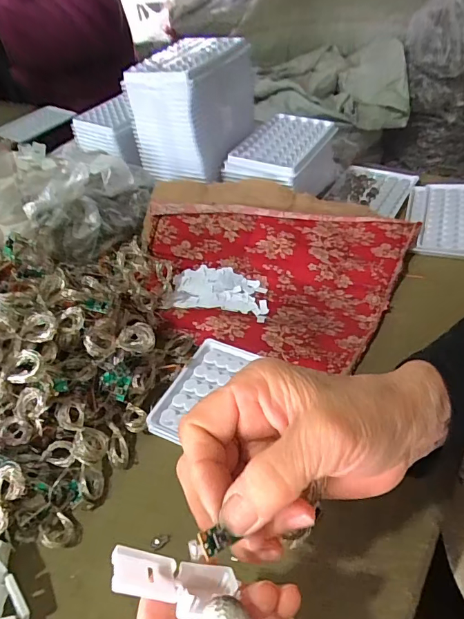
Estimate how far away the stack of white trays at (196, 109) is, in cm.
50.8
